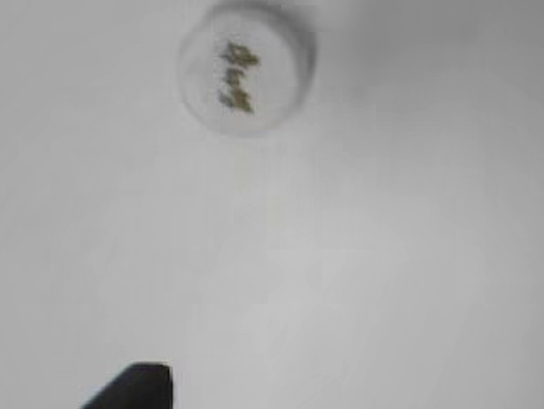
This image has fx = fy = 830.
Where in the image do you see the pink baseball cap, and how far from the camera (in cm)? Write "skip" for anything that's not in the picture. skip
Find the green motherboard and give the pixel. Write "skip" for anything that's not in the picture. skip
